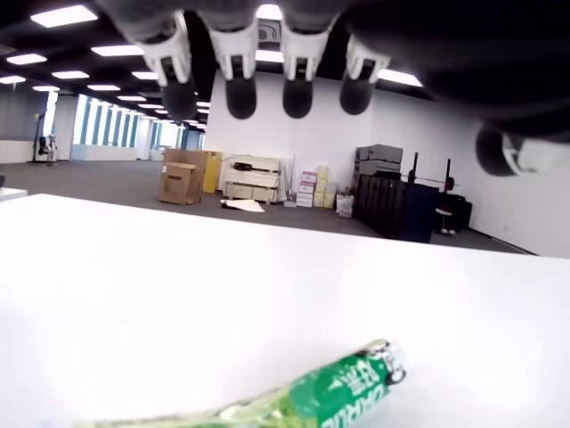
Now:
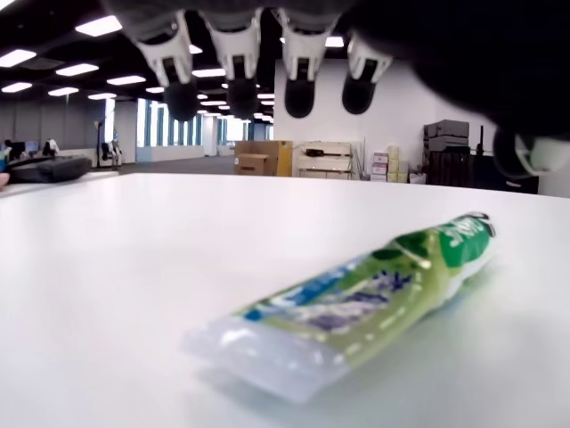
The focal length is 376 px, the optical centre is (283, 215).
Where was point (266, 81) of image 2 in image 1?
[204, 90]
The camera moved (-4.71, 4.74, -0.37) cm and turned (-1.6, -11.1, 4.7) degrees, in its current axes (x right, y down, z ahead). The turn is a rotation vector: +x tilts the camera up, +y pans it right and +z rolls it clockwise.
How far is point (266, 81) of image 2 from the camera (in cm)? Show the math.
In image 1: (204, 90)
Lens distortion: too large to triangulate
Estimated depth: about 497.8 cm
